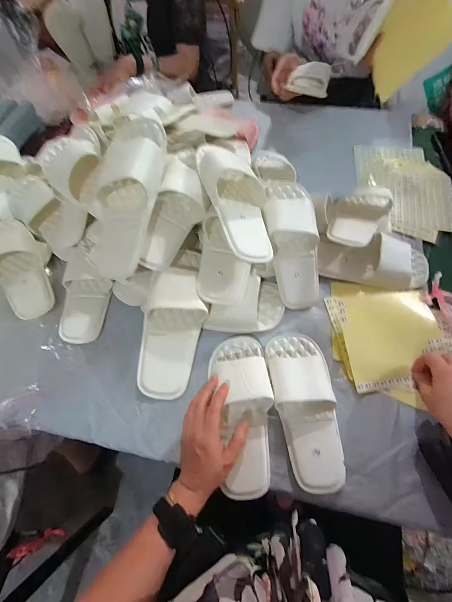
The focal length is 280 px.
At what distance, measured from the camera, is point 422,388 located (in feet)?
1.42

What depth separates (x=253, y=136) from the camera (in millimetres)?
741

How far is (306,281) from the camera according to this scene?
1.733ft

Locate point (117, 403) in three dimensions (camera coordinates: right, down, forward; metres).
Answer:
(-0.186, 0.176, 0.479)

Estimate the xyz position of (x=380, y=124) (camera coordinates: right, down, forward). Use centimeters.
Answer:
(40.3, -45.9, 72.6)

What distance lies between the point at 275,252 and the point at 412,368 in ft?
1.00

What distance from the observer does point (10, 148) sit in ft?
2.21

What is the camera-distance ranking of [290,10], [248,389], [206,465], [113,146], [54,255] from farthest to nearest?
[290,10] > [54,255] > [113,146] > [248,389] > [206,465]

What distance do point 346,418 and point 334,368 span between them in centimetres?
7.9

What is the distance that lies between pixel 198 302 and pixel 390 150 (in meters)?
0.65

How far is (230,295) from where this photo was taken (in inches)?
18.60

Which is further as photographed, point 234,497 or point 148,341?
point 148,341

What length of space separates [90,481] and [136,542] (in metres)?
0.81

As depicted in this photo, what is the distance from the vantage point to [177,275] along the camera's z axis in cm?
49.8

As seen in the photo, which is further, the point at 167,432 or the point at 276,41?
the point at 276,41

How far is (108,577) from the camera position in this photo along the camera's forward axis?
1.084 ft

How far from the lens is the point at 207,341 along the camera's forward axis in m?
0.53

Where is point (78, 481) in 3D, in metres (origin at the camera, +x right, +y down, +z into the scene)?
(-0.507, 0.621, 0.961)

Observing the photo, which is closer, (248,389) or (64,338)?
(248,389)

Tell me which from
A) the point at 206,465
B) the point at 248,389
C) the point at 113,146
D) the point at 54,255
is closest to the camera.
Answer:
the point at 206,465

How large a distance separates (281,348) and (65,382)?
1.284ft

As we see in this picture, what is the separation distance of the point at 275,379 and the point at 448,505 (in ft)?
0.91

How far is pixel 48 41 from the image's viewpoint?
88.1 cm
